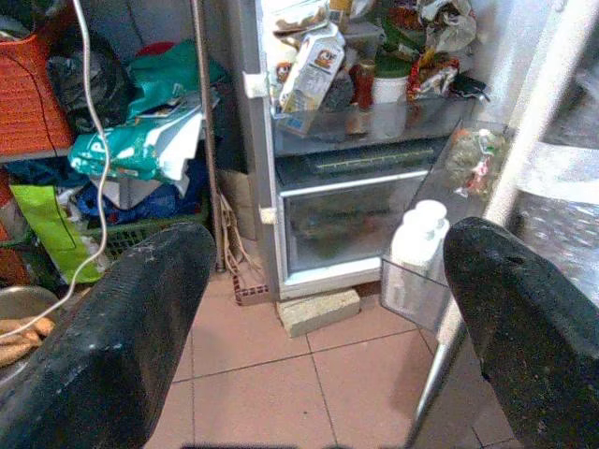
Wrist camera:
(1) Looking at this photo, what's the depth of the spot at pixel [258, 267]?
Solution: 1.018 metres
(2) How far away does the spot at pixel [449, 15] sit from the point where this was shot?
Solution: 0.751 metres
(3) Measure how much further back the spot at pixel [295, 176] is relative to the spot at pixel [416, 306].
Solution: 0.328 metres
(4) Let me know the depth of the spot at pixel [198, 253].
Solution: 0.093 metres
